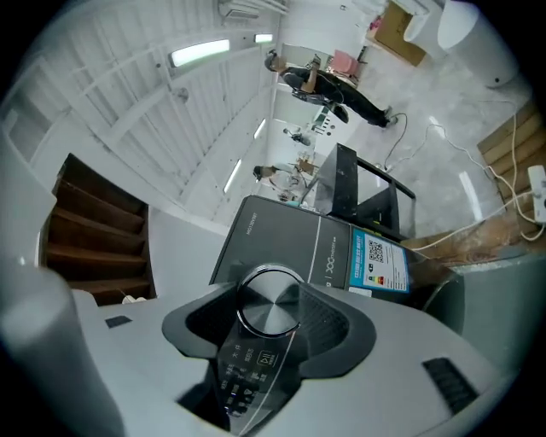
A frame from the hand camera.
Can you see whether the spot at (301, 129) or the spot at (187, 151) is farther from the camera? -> spot at (301, 129)
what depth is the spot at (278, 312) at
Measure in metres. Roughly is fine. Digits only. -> 0.1
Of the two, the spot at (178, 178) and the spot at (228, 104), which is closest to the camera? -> spot at (178, 178)
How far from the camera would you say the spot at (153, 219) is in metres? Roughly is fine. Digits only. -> 1.4
